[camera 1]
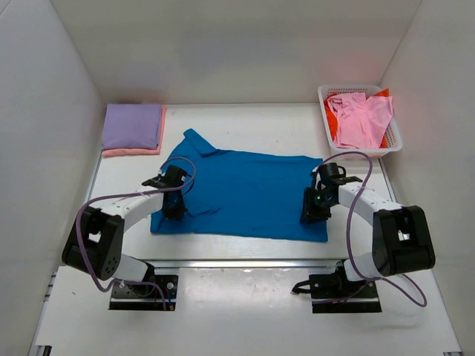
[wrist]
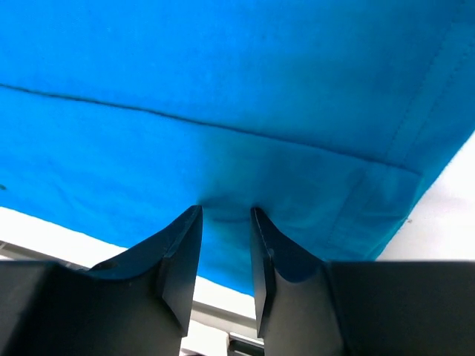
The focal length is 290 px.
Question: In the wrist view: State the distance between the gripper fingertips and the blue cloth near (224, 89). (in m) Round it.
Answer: about 0.06 metres

